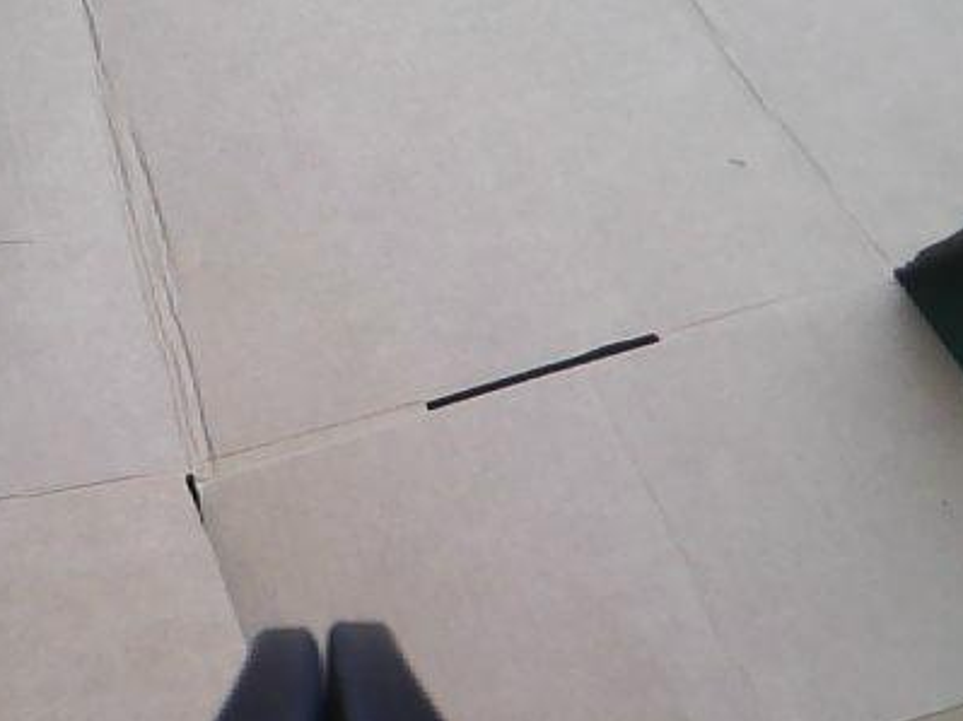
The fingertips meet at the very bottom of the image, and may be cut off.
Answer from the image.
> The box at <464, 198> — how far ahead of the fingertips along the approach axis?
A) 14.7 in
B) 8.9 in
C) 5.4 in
B) 8.9 in
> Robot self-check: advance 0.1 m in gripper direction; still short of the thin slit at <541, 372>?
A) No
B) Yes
B) Yes
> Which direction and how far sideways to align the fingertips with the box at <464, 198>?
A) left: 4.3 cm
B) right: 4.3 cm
B) right: 4.3 cm
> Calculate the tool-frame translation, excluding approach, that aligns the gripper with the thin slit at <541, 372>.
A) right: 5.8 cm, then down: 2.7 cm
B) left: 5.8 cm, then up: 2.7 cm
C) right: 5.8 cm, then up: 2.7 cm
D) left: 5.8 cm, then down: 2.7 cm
A) right: 5.8 cm, then down: 2.7 cm
